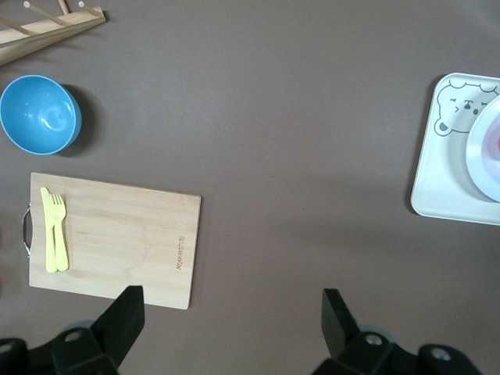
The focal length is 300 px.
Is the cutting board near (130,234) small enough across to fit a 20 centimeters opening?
no
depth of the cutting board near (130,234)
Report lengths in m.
0.594
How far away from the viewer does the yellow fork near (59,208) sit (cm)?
58.3
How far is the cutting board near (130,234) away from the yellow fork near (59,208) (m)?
0.145
